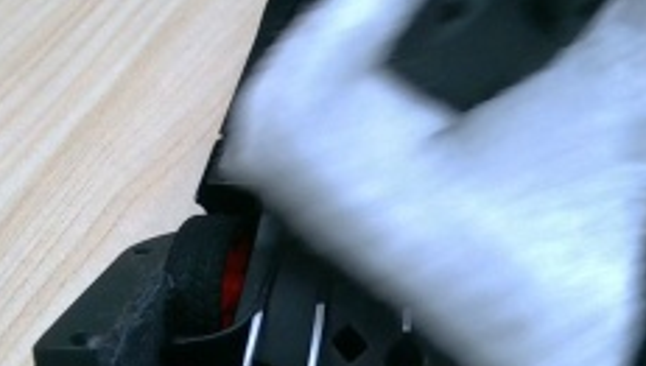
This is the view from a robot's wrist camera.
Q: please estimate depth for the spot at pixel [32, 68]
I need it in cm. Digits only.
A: 16.9
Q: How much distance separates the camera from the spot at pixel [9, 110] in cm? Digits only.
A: 16.0
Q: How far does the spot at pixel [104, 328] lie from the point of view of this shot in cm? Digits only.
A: 6.6
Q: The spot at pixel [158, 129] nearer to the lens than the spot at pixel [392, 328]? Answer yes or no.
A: no
